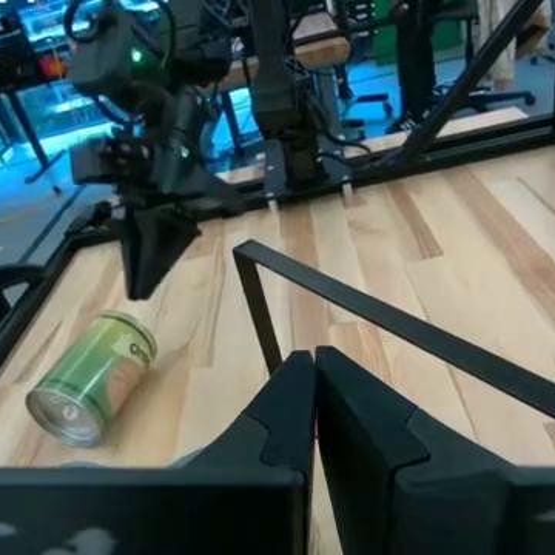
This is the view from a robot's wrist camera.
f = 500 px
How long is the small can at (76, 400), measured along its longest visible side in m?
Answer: 0.117
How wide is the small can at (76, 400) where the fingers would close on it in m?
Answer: 0.063
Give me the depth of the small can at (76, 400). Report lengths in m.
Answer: 0.387
